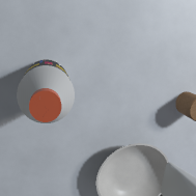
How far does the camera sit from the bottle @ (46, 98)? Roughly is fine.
The depth is 25cm.
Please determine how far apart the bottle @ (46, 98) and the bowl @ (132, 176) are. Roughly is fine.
27cm
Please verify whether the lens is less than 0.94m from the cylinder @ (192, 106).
yes
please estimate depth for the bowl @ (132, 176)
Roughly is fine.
Roughly 46cm.
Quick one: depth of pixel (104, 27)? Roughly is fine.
I'd say 40cm.
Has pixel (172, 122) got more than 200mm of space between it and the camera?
yes
